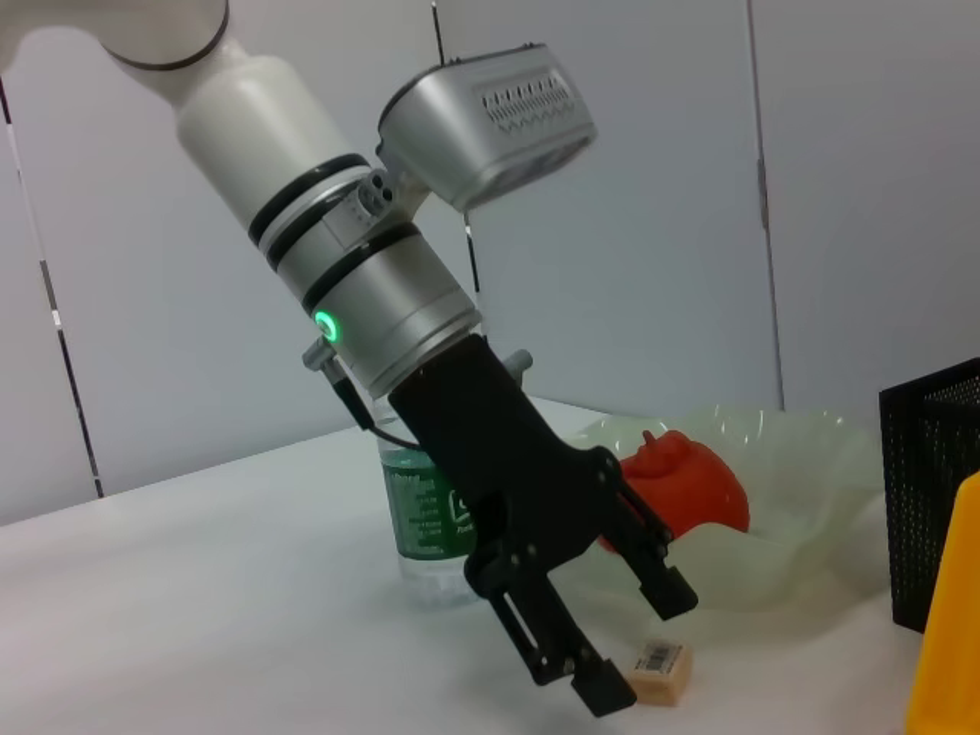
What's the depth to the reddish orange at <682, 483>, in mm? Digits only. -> 501
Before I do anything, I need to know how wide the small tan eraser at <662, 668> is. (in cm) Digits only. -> 2.6
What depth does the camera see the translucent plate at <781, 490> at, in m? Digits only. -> 0.557
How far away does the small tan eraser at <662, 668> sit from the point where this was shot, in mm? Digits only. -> 395
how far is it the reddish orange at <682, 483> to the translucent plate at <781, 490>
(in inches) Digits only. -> 3.5
